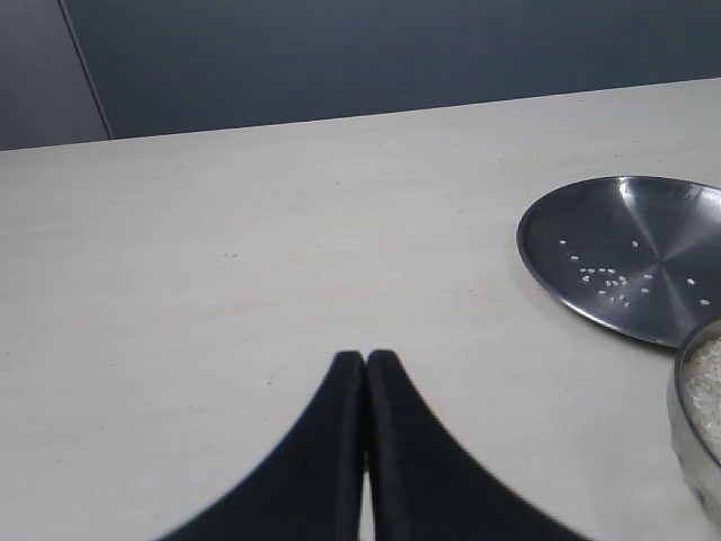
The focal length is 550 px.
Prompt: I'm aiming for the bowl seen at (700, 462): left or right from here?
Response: right

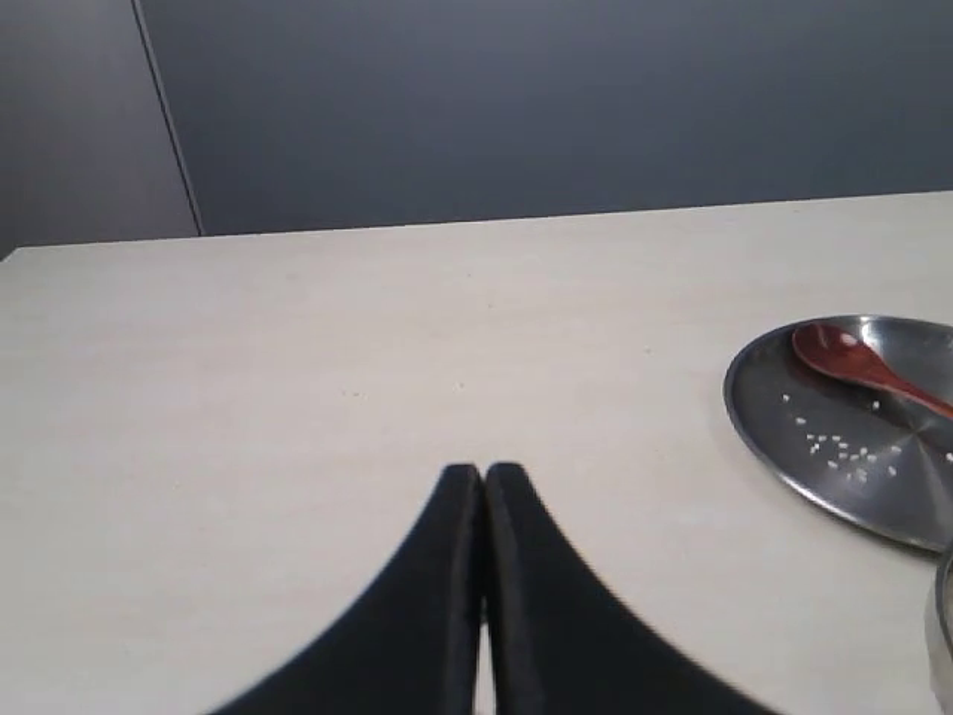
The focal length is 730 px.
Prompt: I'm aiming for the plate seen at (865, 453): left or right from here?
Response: right

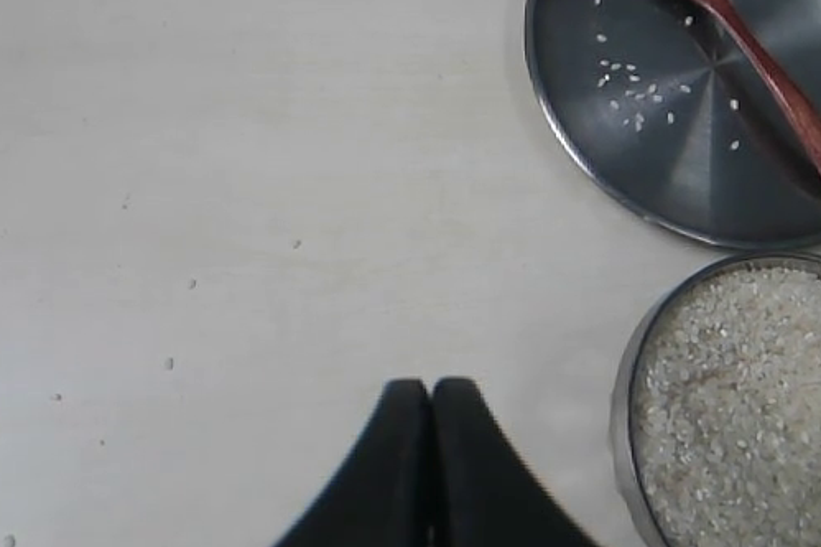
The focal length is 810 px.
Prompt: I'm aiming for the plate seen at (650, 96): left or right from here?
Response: right

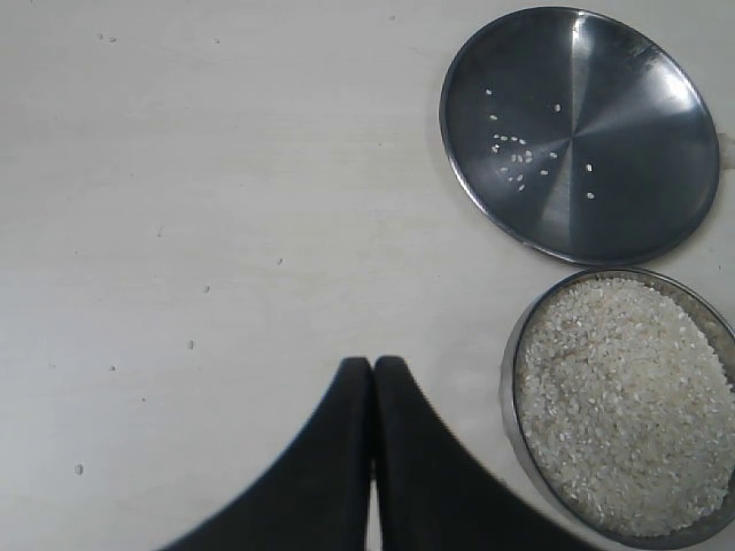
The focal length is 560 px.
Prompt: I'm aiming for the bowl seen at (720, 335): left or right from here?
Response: right

